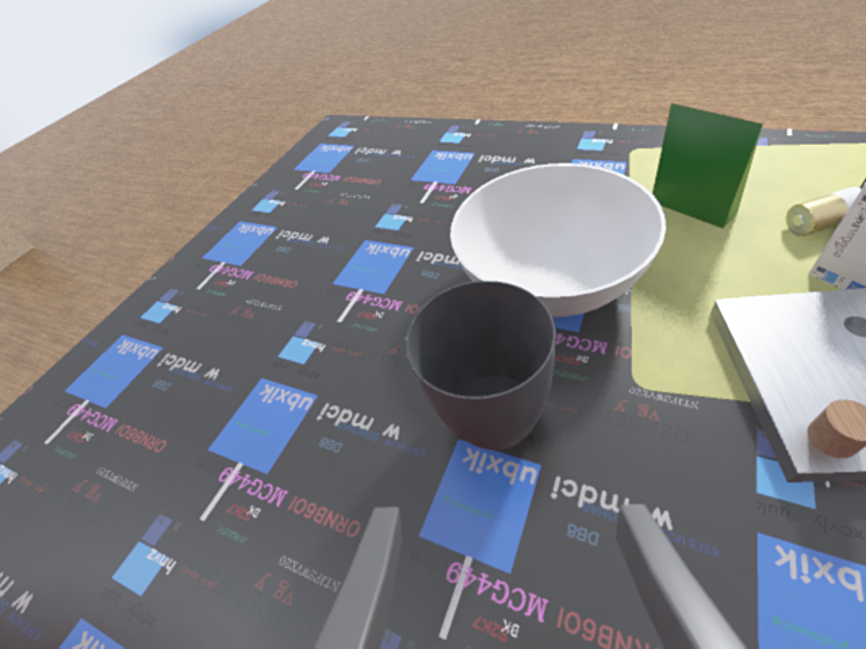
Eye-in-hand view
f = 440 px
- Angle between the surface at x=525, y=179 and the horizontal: 78°
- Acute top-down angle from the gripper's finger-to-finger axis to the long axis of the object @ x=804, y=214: 15°
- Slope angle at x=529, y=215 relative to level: 52°
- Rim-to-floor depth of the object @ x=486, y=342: 10.6 cm
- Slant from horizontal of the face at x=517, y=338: 83°
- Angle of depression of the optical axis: 49°
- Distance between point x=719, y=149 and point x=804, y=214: 10.9 cm
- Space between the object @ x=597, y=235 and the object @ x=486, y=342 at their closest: 2.5 cm
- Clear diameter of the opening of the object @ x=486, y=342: 9.7 cm
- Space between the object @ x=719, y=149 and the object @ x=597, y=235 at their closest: 7.3 cm
